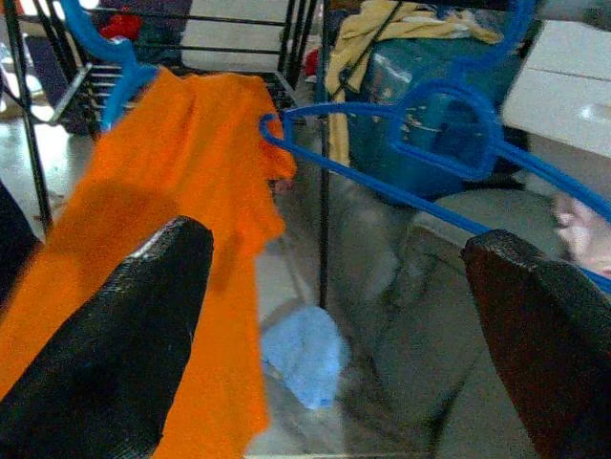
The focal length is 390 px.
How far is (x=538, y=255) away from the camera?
81mm

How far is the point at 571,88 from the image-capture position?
50.2 cm

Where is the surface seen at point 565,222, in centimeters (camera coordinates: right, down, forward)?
(32.7, -0.5, 48.5)

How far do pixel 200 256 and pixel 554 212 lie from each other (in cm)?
55.8

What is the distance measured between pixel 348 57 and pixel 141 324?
2.853 feet

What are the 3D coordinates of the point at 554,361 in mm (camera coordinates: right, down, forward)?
(44, 24, 69)

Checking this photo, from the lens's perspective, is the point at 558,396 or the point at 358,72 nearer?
the point at 558,396

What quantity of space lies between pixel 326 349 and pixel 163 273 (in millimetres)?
909

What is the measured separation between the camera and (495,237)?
9.3cm

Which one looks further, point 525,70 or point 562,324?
point 525,70

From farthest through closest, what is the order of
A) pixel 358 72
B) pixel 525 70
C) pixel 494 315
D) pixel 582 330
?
pixel 358 72 > pixel 525 70 > pixel 494 315 > pixel 582 330

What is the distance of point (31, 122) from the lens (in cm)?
74.7

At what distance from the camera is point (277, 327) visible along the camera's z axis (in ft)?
3.135

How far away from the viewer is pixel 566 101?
0.508 m

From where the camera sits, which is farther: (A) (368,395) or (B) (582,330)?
(A) (368,395)

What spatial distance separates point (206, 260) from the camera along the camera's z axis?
0.096 meters

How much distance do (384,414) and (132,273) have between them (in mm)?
945

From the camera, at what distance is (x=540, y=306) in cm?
7.2

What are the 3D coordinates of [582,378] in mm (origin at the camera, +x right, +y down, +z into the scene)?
(45, 25, 63)

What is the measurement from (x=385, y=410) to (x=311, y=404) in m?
0.168

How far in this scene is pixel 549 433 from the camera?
0.070m

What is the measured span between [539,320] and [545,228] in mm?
511

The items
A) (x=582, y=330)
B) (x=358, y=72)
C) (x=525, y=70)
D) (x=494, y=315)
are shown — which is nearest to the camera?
(x=582, y=330)
